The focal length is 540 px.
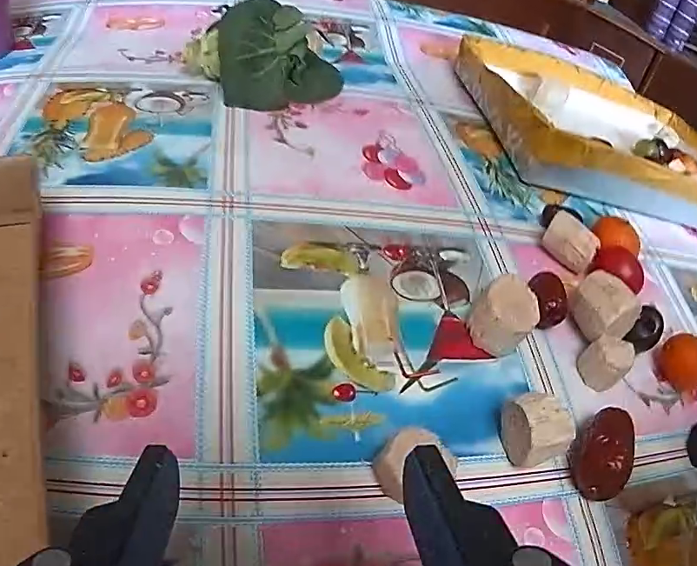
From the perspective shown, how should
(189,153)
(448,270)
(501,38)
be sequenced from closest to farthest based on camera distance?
(448,270), (189,153), (501,38)

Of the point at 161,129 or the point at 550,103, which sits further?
the point at 550,103

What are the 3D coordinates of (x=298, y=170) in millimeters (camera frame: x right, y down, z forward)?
(-27, -63, 297)

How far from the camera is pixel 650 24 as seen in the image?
3.993 ft

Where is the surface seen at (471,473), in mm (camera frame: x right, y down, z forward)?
(49, 72, 194)

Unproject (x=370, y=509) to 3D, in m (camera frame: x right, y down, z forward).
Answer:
(0.009, 0.078, 0.174)

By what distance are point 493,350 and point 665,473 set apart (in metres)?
0.109

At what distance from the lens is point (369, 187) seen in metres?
0.301

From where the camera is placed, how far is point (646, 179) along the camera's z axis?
0.343 metres

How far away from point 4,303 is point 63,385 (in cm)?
4.8

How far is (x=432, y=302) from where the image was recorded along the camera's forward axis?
250 millimetres

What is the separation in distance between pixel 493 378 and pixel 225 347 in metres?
0.116

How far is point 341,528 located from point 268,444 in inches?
1.57

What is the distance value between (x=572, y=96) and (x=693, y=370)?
1.095 feet

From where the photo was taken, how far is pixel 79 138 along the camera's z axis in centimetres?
27.7

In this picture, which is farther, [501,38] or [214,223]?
[501,38]

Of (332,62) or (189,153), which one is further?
(332,62)

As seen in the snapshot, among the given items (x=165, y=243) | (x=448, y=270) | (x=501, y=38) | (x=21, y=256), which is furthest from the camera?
(x=501, y=38)

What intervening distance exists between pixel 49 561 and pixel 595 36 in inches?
61.99

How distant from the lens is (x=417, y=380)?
0.218 metres

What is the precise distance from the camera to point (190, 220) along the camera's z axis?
0.818 ft

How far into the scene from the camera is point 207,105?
329 millimetres

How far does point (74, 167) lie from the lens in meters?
0.258
